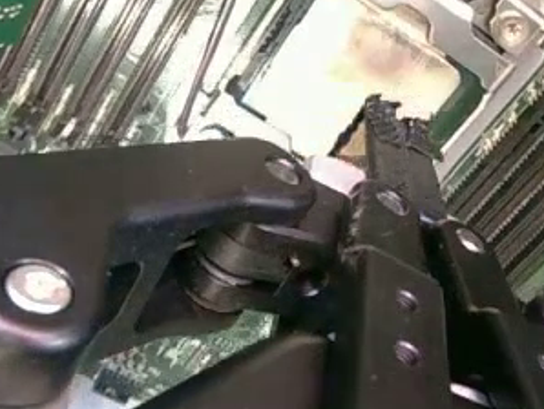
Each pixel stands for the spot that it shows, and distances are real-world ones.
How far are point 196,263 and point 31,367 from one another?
42 millimetres

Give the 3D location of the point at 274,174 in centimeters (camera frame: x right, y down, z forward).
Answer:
(0.1, -0.5, 11.2)

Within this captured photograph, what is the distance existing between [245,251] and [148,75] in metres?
0.100

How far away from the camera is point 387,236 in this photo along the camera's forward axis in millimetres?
111

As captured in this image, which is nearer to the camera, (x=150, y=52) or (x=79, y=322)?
(x=79, y=322)

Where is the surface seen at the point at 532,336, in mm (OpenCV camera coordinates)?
(36, 18, 97)

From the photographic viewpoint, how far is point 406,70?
182 millimetres

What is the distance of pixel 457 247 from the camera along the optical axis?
0.396 ft

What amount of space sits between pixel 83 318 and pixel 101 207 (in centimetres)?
1.8

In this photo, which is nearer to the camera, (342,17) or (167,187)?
(167,187)

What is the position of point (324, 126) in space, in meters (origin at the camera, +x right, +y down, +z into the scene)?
(0.014, -0.021, 0.192)

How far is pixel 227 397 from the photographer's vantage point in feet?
0.244

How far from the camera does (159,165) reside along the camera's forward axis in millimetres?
99

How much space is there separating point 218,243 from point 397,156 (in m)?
0.053

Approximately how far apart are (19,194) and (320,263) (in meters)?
0.049

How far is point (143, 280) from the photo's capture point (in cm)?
9.7

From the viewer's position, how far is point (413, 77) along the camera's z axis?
18.3 centimetres

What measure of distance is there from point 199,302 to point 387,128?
6.6 centimetres

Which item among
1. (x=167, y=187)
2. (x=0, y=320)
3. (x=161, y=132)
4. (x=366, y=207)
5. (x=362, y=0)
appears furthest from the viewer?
(x=161, y=132)

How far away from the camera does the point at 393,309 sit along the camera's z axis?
0.291ft

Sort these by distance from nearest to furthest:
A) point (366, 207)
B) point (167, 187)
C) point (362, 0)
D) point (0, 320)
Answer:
point (0, 320), point (167, 187), point (366, 207), point (362, 0)

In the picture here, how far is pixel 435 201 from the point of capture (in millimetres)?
138

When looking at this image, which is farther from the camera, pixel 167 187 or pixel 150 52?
pixel 150 52
